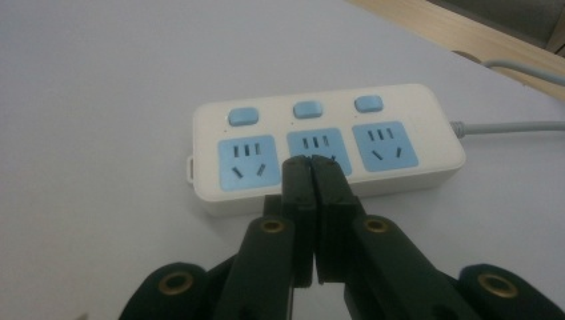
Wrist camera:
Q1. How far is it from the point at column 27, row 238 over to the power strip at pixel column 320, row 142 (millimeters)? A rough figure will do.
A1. Roughly 188 millimetres in a straight line.

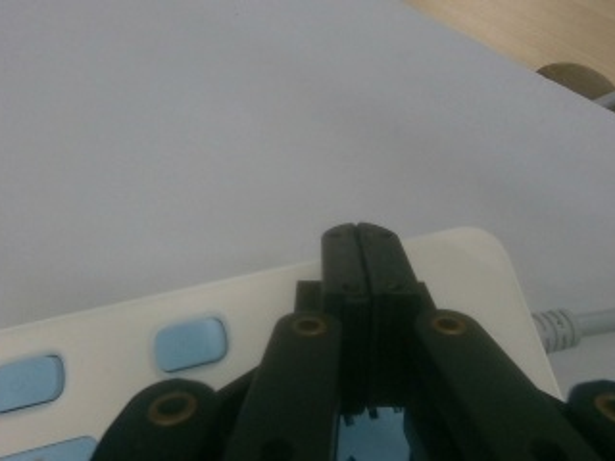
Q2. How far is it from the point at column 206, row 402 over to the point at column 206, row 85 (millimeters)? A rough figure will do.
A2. Roughly 146 millimetres in a straight line.

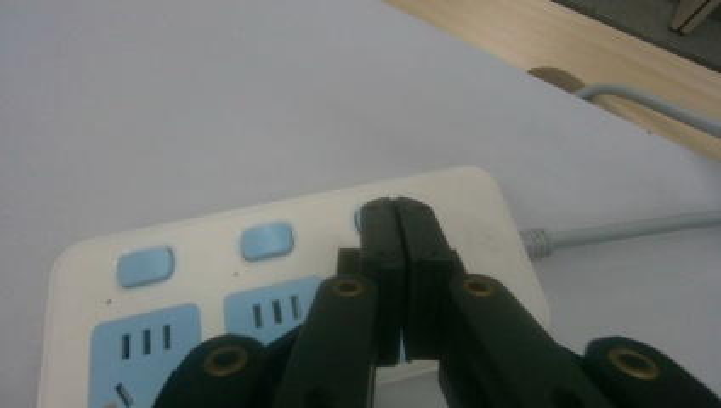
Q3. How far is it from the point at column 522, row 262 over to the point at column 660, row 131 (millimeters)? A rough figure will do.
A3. Roughly 161 millimetres in a straight line.

